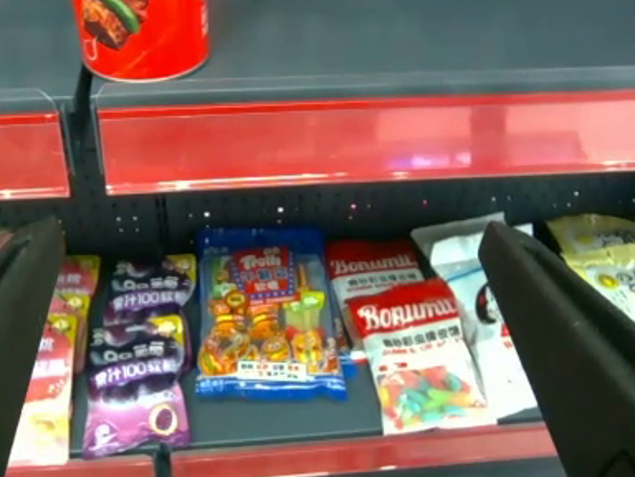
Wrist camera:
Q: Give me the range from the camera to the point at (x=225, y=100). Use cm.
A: The camera is 24.6 cm from the point at (x=225, y=100).
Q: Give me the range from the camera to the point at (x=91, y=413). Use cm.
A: The camera is 52.1 cm from the point at (x=91, y=413).
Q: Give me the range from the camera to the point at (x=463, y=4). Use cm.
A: The camera is 34.4 cm from the point at (x=463, y=4).
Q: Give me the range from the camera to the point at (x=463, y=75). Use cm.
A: The camera is 27.2 cm from the point at (x=463, y=75).
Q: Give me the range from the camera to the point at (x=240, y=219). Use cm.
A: The camera is 70.1 cm from the point at (x=240, y=219).
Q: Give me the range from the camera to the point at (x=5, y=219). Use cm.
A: The camera is 63.6 cm from the point at (x=5, y=219).
